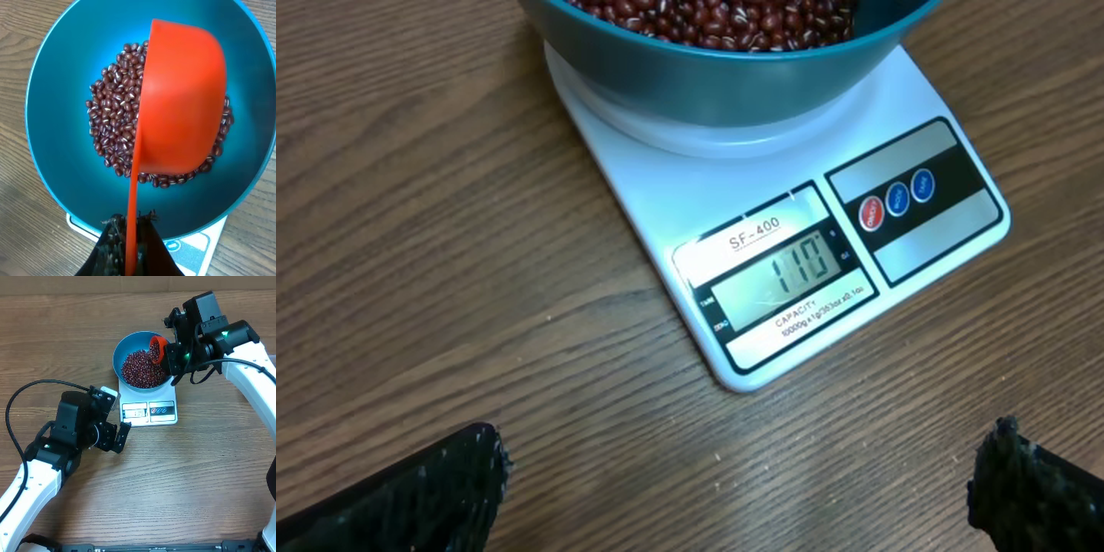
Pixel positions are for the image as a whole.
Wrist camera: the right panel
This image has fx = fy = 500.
The gap from the gripper tips to the scale display at pixel (784,275) is around 11.2 cm.
